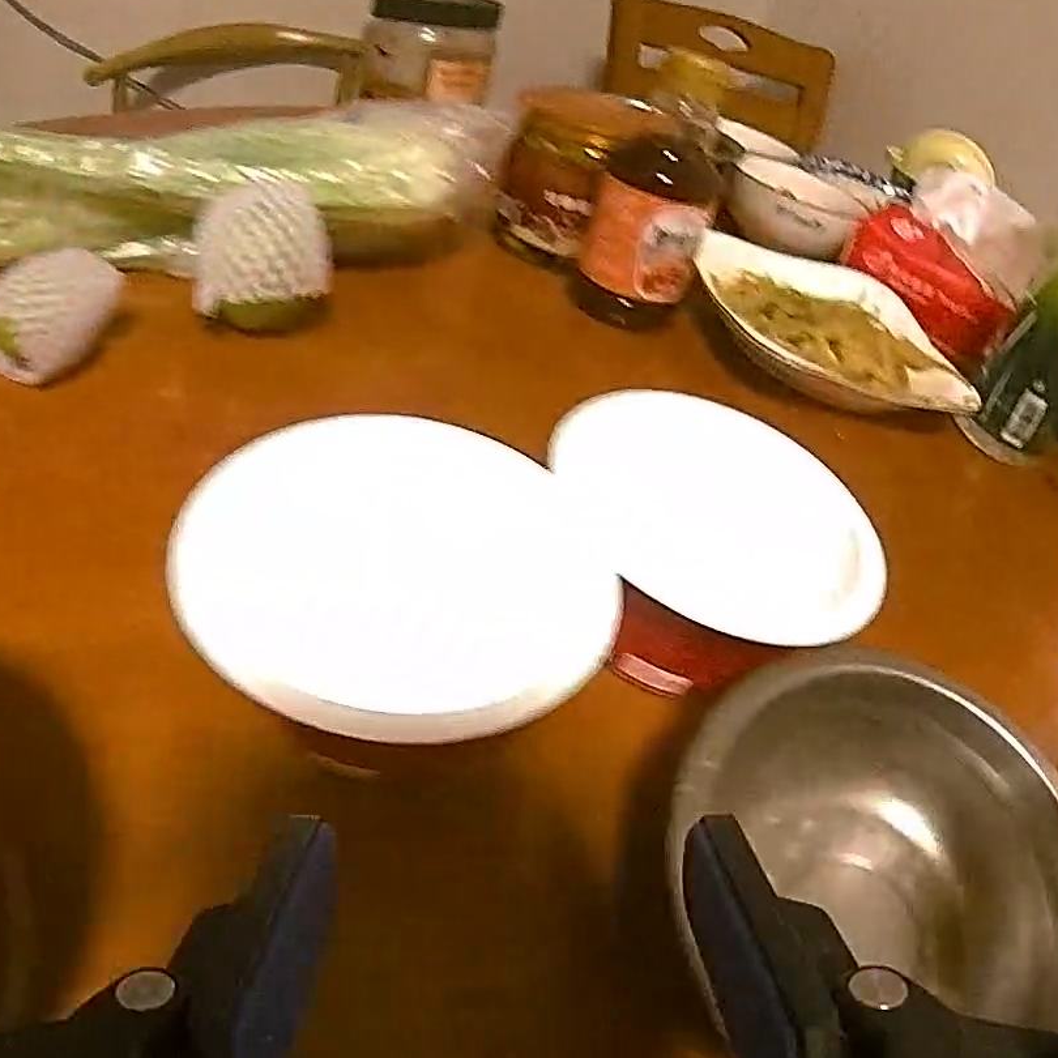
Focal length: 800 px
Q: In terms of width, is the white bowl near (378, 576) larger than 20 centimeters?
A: no
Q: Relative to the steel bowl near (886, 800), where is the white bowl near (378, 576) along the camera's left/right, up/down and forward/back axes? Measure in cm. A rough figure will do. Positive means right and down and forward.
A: (-15, -7, -3)
